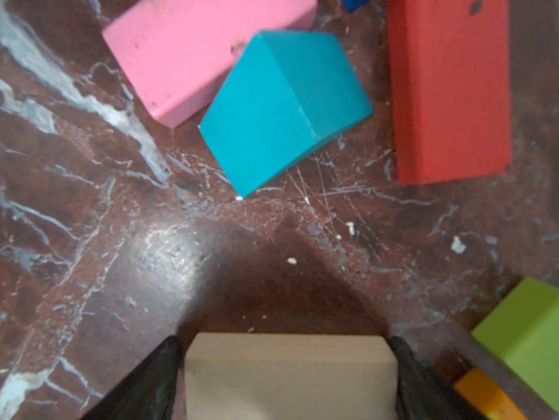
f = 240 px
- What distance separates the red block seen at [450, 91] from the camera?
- 7.3 cm.
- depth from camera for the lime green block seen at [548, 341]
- 8.0 cm.
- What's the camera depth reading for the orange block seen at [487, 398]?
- 8.6 cm.
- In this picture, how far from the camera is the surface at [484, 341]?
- 8.9 cm.
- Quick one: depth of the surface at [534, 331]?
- 8.0 cm.
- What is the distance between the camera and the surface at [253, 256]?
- 9.4 cm.
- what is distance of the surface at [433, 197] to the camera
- 9.0 cm.
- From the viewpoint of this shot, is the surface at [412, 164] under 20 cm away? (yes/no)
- Yes.
